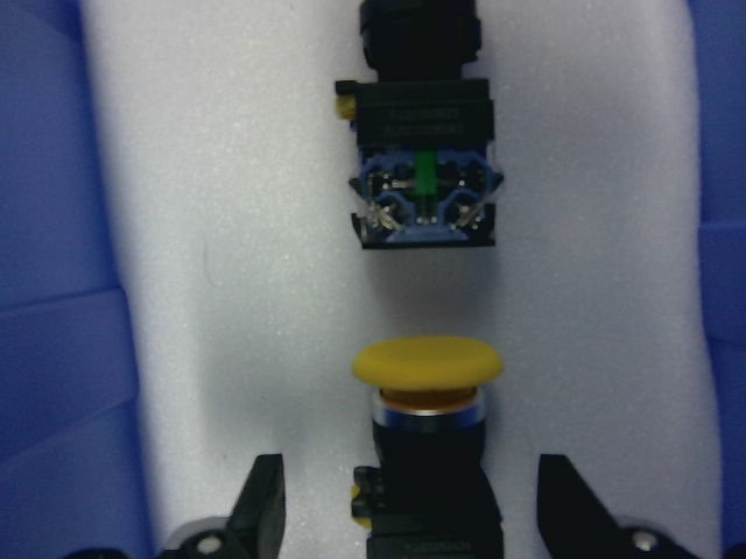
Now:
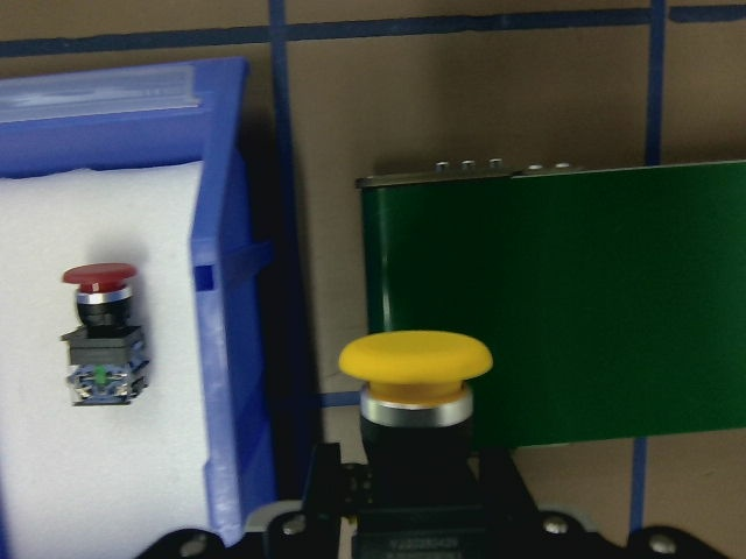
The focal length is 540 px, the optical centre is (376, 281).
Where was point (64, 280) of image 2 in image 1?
out of view
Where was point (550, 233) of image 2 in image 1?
out of view
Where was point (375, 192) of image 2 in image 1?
out of view
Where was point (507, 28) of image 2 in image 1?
out of view
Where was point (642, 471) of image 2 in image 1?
out of view
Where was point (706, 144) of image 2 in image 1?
out of view
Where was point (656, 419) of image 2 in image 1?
out of view
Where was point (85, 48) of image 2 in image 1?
out of view
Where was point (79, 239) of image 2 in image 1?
out of view
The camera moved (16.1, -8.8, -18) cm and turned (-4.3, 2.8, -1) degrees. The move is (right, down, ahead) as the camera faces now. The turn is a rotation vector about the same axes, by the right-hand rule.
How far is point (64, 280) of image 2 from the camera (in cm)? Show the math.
In image 1: out of view, so can't triangulate
Estimated depth ≈ 29.7 cm
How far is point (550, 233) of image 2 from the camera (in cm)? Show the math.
In image 1: out of view, so can't triangulate
Estimated depth ≈ 29.4 cm
